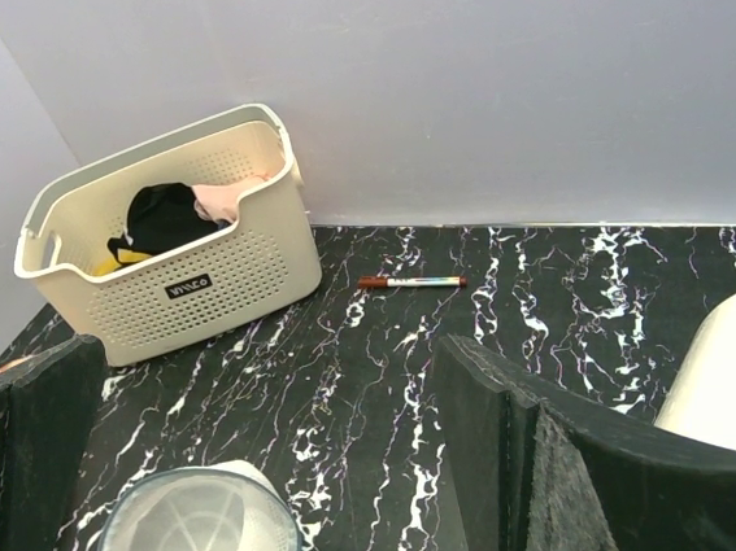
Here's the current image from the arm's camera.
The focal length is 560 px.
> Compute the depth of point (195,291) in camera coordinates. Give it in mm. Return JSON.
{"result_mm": 685}
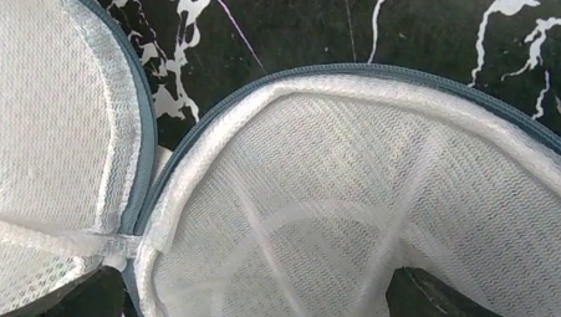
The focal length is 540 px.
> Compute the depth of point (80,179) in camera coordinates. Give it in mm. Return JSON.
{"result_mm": 160}
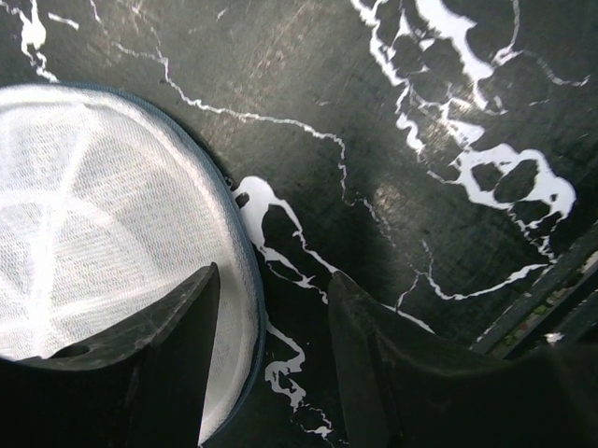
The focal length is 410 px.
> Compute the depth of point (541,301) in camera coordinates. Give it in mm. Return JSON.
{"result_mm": 152}
